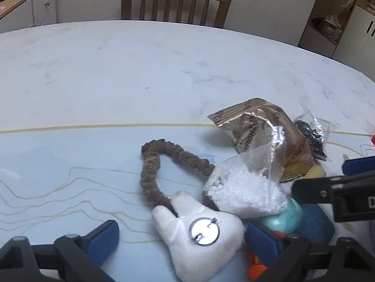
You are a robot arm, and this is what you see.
Operator: I'd like to know the width of the white plush toy seen at (202, 240). Round it. Tell me briefly.
Robot: Just about 4 cm.
Operator: Is it the white plush toy seen at (202, 240) or the worktop seen at (93, 76) that's farther from the camera? Answer in a sentence.
Robot: The worktop is the more distant one.
